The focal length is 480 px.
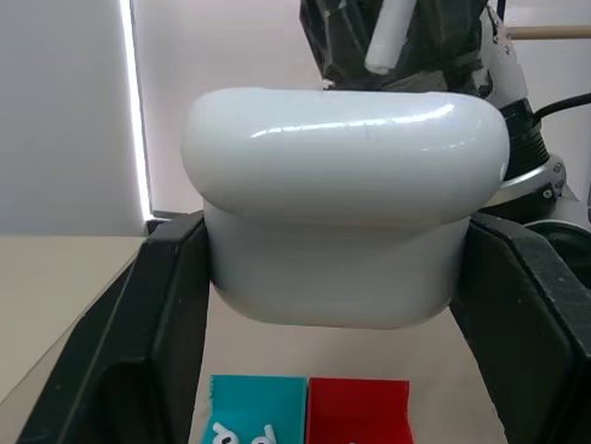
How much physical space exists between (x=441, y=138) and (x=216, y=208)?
0.04 meters

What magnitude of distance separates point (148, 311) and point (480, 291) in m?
0.06

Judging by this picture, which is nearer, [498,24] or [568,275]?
[568,275]

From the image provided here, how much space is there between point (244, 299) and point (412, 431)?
286 mm

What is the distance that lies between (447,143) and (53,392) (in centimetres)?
6.4

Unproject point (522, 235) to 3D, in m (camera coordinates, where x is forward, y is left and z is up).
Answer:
(0.080, -0.038, -0.002)

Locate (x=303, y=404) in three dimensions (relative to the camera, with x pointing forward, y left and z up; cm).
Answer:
(33.1, -0.5, -12.5)

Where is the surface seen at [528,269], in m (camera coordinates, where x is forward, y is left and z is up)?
(0.072, -0.035, -0.007)

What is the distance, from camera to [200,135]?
7.6cm

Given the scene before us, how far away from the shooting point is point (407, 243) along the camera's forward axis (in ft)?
0.28

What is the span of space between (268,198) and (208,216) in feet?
0.06

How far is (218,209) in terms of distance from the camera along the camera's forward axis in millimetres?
86

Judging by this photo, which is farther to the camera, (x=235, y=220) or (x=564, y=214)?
(x=564, y=214)

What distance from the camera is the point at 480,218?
0.291 feet

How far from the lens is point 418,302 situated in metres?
0.09

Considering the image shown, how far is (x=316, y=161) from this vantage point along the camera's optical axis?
7.2 cm

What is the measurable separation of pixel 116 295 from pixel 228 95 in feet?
0.12

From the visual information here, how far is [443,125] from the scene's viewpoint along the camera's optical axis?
0.238 ft

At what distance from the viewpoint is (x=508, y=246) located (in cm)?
7.9

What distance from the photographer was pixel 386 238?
0.277 ft

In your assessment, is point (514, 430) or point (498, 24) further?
point (498, 24)
